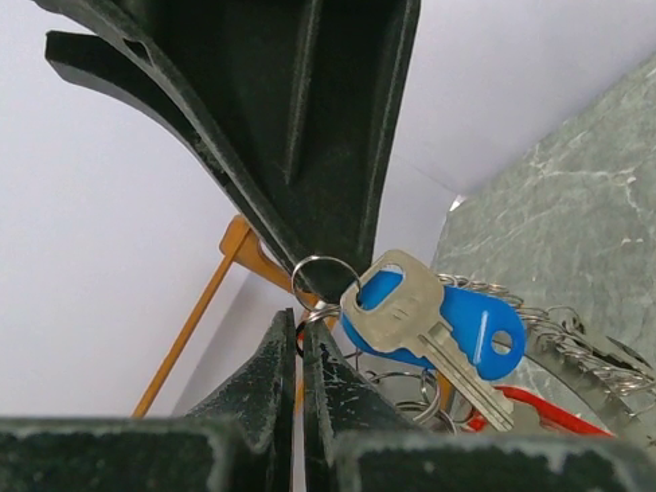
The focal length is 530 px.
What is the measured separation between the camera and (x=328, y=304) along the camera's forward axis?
0.470 feet

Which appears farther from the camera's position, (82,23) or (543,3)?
(543,3)

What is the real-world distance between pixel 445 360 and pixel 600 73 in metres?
0.691

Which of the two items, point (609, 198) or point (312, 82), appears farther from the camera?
point (609, 198)

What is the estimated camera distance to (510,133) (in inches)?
32.33

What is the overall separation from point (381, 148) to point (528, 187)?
2.048 feet

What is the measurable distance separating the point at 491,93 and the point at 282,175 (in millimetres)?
718

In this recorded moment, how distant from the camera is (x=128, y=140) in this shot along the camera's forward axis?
0.738 metres

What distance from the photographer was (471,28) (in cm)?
71.3

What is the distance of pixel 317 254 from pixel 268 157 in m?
0.028

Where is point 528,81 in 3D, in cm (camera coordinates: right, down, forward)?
(27.7, -22.7, 74.2)

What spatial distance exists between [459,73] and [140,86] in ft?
2.234

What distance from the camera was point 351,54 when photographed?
13.4 cm

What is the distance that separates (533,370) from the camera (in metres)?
0.487

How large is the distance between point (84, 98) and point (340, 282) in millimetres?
718

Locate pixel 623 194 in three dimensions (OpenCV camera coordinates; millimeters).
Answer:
(284, -50, 516)

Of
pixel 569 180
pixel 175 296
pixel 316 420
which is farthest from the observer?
pixel 175 296

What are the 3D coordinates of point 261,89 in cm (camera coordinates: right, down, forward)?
(-1.7, -3.9, 13.1)

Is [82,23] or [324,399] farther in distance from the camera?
[82,23]

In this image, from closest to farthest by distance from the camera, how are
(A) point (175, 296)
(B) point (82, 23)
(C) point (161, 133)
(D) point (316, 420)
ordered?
(D) point (316, 420) < (B) point (82, 23) < (A) point (175, 296) < (C) point (161, 133)

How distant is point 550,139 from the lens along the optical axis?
0.729 meters

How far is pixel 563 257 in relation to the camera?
544 millimetres

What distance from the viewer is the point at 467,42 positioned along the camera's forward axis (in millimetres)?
731
